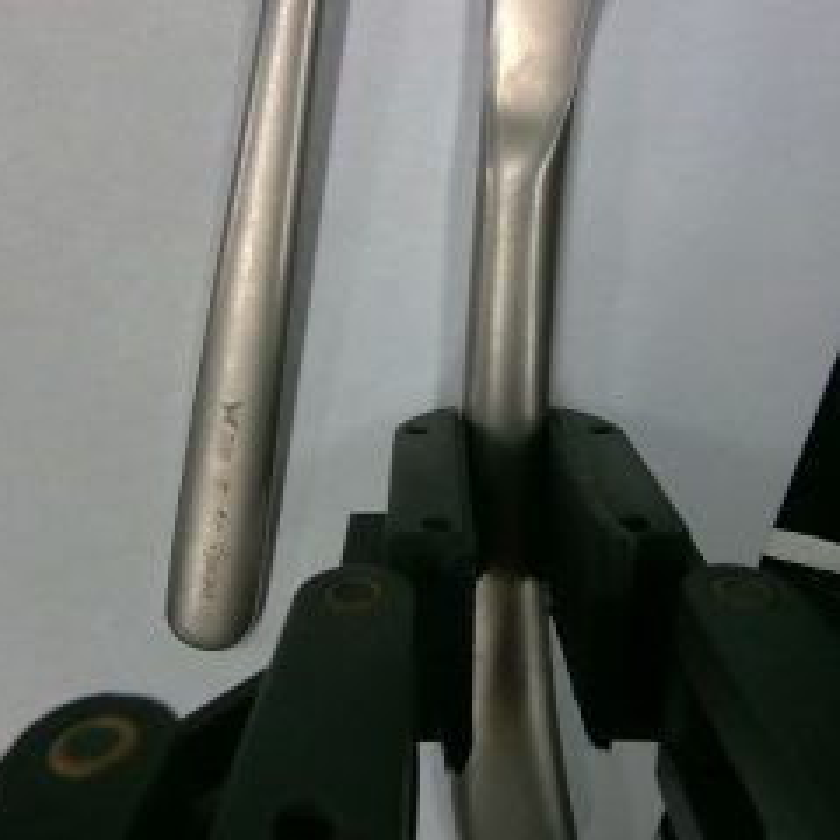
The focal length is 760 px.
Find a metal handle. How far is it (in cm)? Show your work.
Pixel: (215, 579)
Opposite edges: (209, 319), (285, 328)
Apparent size = √((285 - 209)² + (328 - 319)²) = 77 px
Real size ≈ 1.1 cm
Depth = focal length × real size / apparent size = 760 × 1.1 / 77 = 10.9 cm
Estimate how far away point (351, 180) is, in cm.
10.3
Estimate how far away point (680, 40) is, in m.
0.10
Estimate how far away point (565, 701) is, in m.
0.11
